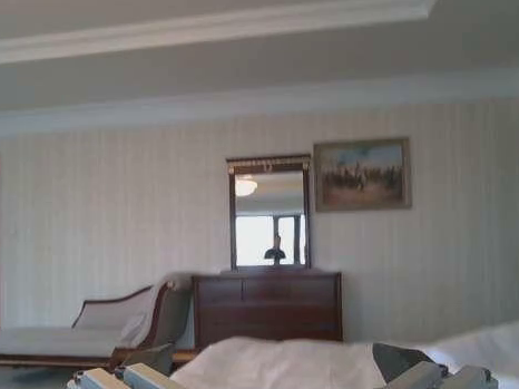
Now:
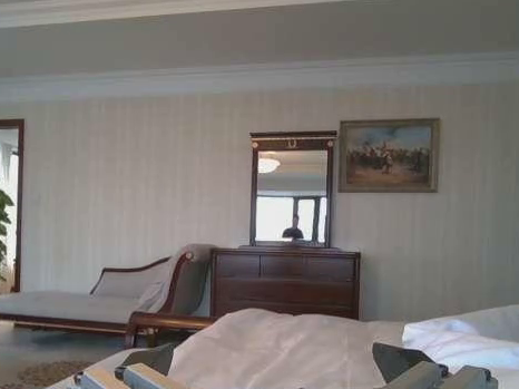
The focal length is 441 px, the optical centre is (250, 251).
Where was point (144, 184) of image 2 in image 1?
[122, 214]
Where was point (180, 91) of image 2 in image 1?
[155, 121]
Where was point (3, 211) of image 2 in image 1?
out of view
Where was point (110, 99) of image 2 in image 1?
[85, 131]
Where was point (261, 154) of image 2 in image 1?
[237, 178]
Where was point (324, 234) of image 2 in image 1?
[305, 255]
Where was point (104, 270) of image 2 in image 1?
[85, 302]
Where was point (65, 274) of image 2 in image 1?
[45, 309]
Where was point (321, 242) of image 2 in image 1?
[302, 263]
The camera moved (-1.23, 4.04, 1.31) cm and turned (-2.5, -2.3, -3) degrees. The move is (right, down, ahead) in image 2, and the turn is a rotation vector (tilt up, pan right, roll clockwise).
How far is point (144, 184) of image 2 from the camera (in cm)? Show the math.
In image 1: (122, 214)
Lens distortion: small
With the camera's turn undone = (122, 214) rotated by (2.5, 2.3, 3) degrees = (143, 189)
Disparity in y = 189 - 184 = 5 px, too small to triangulate
Depth ≈ 401.7 cm
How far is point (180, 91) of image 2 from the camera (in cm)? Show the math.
In image 1: (155, 121)
Lens distortion: small
With the camera's turn undone = (155, 121) rotated by (2.5, 2.3, 3) degrees = (180, 96)
Disparity in y = 96 - 91 = 5 px, too small to triangulate
Depth ≈ 394.7 cm
